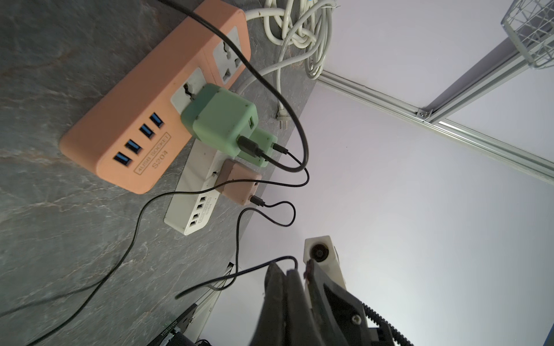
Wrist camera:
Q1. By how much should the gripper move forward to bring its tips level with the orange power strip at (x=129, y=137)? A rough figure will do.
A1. 6cm.

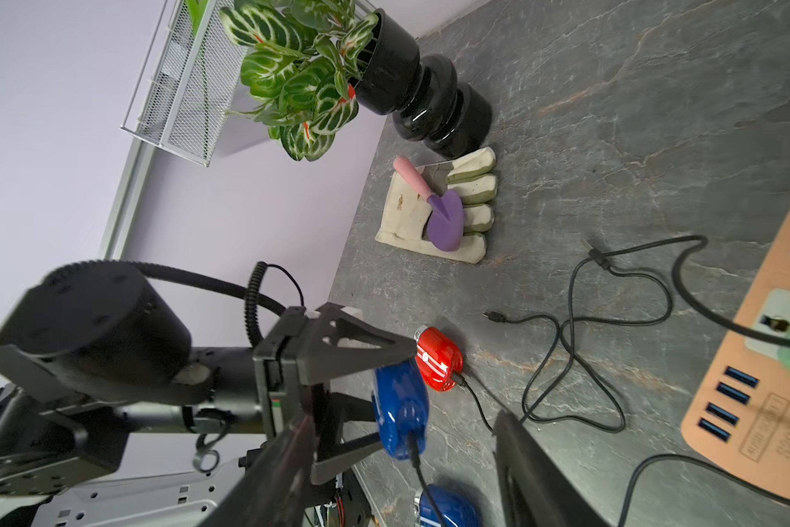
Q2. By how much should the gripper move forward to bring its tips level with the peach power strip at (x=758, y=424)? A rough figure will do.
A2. 5cm.

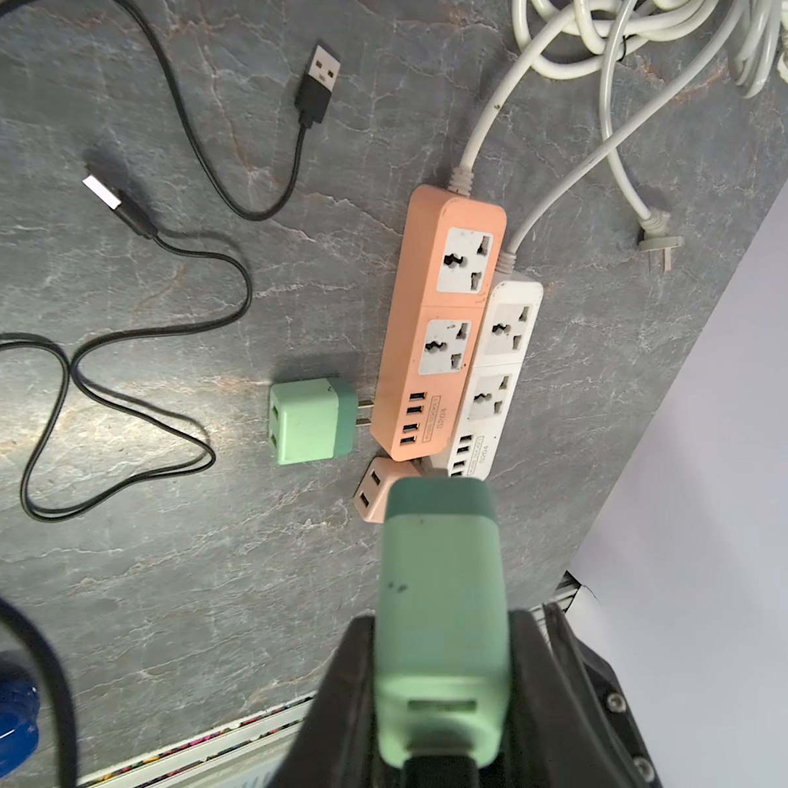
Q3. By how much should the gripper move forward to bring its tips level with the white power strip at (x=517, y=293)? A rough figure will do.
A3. 22cm.

